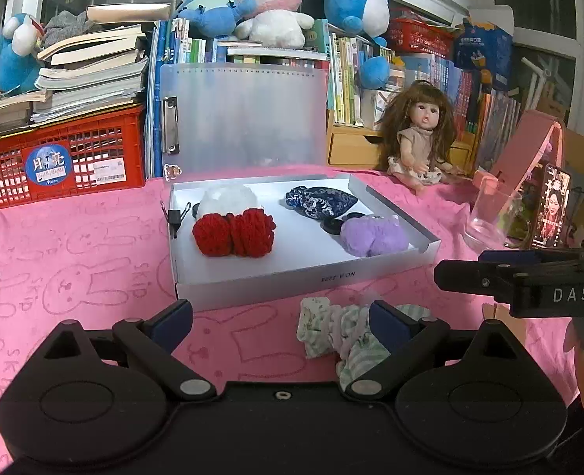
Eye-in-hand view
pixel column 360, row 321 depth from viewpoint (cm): 19
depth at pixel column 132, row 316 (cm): 23
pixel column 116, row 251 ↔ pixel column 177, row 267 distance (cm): 10
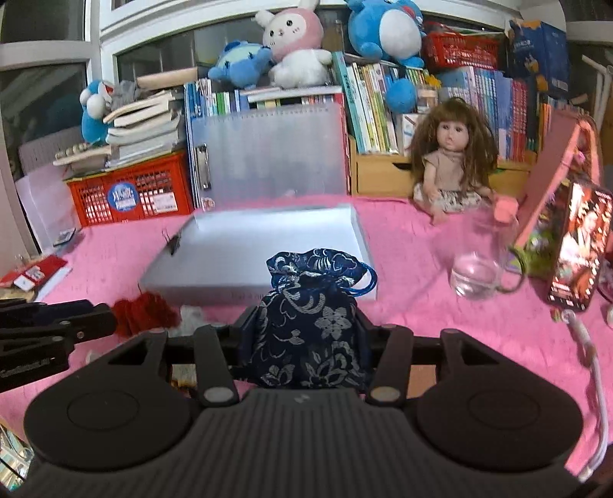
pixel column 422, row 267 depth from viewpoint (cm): 37
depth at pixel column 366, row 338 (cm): 10
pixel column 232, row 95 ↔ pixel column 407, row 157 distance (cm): 41
